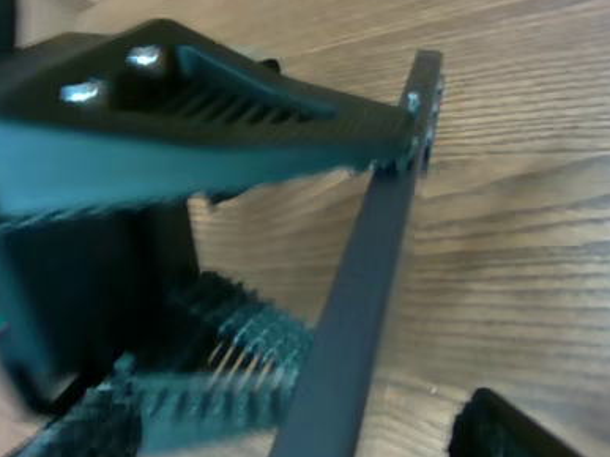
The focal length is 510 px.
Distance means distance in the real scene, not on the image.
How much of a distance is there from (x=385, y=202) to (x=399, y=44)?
0.272 metres

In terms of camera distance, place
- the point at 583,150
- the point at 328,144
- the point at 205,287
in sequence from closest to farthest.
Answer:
the point at 328,144 < the point at 205,287 < the point at 583,150

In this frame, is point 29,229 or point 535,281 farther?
point 535,281

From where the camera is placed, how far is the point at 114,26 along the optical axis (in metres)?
0.649

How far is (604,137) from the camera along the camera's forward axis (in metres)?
0.234

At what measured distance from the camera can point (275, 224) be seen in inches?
14.44

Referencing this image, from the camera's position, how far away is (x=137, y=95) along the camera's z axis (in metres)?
0.106

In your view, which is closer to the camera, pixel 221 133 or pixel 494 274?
pixel 221 133

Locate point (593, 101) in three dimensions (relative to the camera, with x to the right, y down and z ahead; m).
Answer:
(0.138, -0.061, 0.241)

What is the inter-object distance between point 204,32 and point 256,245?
0.247 meters

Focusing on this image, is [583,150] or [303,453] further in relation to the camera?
[583,150]

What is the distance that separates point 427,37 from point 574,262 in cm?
16.5

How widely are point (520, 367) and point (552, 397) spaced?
0.059 ft

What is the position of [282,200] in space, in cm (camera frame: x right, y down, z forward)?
(-1.6, -2.0, 36.7)

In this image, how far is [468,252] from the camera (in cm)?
26.5

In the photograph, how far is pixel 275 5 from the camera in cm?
43.0

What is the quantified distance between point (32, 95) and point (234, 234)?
30.9 centimetres

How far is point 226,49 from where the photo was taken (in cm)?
11.7

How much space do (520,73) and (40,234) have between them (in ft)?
0.810

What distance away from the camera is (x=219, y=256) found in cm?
40.1

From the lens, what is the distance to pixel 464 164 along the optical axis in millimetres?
279

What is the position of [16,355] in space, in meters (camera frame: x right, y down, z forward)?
(-0.073, 0.032, 0.129)

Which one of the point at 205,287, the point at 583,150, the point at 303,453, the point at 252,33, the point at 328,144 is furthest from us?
the point at 252,33
